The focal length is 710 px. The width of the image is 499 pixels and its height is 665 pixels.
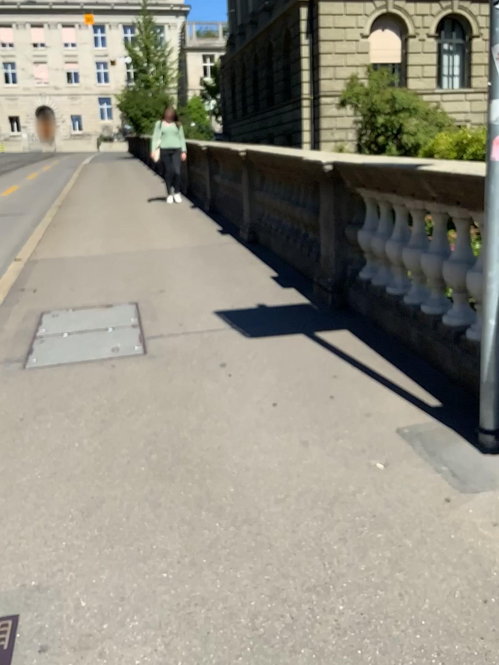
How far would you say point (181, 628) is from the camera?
196cm

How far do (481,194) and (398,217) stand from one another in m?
1.14

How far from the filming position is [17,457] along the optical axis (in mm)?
3039

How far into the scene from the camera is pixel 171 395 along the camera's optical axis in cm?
361

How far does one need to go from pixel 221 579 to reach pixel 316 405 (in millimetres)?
1347

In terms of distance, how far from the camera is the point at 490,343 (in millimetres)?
3124

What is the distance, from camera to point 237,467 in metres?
2.84

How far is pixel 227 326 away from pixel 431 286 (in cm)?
146

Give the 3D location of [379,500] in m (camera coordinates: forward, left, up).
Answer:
(2.52, -0.46, -0.59)

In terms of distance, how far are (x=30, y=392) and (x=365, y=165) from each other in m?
2.35

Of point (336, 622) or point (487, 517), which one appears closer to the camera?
point (336, 622)

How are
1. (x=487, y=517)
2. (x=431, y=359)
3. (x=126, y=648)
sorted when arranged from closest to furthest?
1. (x=126, y=648)
2. (x=487, y=517)
3. (x=431, y=359)

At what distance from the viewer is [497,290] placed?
10.1ft

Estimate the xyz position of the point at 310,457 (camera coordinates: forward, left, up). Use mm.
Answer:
(2873, -244, -503)

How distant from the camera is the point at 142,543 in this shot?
93.3 inches

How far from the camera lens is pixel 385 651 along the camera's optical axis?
1.83 meters

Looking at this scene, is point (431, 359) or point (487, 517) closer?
point (487, 517)

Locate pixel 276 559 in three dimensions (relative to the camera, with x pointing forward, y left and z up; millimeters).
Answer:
(2239, -87, -706)

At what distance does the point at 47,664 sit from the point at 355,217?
359 cm

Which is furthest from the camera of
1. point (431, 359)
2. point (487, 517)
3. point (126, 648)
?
point (431, 359)

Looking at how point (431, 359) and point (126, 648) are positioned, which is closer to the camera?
point (126, 648)

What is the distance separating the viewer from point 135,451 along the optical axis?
3028 mm

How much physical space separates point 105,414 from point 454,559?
1831 mm
